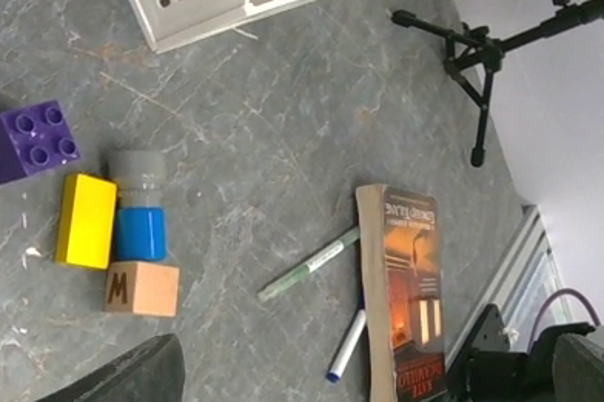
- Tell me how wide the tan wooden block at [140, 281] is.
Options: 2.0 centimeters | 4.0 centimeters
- 4.0 centimeters
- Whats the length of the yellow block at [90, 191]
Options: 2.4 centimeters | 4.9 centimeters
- 4.9 centimeters
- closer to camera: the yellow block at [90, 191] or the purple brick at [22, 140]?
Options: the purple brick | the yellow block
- the purple brick
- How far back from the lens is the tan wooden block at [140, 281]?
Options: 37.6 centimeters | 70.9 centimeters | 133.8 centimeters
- 37.6 centimeters
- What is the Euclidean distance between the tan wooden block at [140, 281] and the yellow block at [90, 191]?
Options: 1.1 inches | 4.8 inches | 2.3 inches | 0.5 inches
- 2.3 inches
